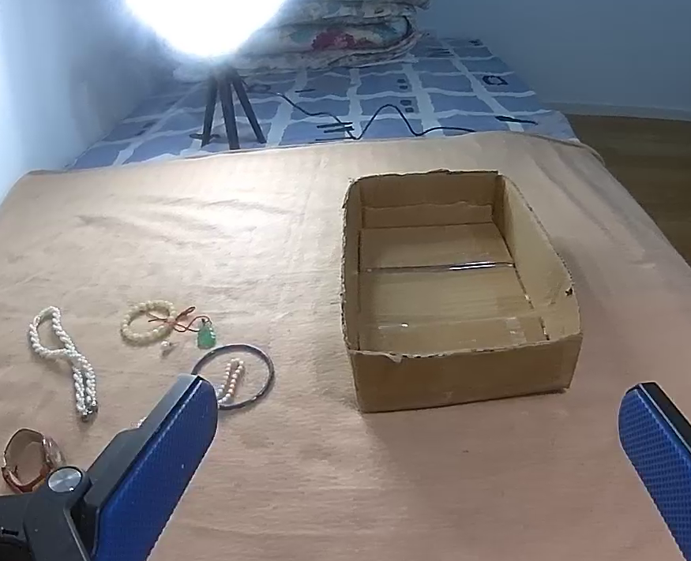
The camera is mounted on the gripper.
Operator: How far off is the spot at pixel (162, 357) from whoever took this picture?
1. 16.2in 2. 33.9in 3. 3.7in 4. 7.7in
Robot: 1. 16.2in
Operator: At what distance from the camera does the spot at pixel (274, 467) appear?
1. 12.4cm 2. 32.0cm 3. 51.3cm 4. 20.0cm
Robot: 2. 32.0cm
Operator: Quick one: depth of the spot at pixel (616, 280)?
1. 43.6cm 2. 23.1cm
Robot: 1. 43.6cm
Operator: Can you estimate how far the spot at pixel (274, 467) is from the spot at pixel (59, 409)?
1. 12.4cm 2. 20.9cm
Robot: 2. 20.9cm
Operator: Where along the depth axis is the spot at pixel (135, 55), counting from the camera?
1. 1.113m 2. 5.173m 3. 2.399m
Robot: 1. 1.113m
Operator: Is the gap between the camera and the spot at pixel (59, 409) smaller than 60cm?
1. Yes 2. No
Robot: 1. Yes
